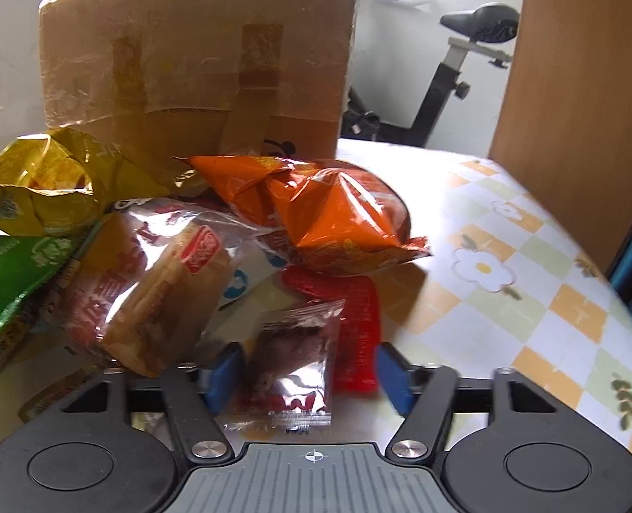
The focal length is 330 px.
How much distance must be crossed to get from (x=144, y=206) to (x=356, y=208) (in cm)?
10.6

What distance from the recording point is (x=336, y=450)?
0.188 ft

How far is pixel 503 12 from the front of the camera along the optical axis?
1.896ft

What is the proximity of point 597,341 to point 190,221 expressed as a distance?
0.291 metres

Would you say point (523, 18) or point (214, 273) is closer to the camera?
point (214, 273)

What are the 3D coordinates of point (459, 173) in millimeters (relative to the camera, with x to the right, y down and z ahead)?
(195, -114, 431)

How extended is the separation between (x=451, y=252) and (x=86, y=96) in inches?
13.58

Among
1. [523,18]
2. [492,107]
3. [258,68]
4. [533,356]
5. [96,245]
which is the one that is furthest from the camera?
[492,107]

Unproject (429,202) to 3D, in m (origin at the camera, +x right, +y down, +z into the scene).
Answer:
(0.118, -0.056, 0.341)

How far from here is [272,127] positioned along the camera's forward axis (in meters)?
0.245

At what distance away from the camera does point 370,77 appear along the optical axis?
126.6cm

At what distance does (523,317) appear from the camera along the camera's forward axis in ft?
0.689

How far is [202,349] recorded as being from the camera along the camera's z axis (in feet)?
0.551

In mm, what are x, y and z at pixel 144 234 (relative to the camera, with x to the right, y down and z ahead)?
(-78, -11, 143)

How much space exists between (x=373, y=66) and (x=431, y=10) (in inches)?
13.94

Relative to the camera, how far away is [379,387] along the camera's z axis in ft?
0.523

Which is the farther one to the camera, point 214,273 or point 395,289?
point 395,289

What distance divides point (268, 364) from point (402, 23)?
1.361 meters

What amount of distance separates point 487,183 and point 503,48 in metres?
0.723

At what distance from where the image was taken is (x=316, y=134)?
9.78 inches

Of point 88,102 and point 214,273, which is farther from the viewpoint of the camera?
point 88,102

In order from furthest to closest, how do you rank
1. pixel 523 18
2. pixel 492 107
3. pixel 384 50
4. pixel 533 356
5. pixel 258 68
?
pixel 384 50 → pixel 492 107 → pixel 523 18 → pixel 258 68 → pixel 533 356

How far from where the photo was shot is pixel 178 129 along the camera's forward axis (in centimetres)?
24.2
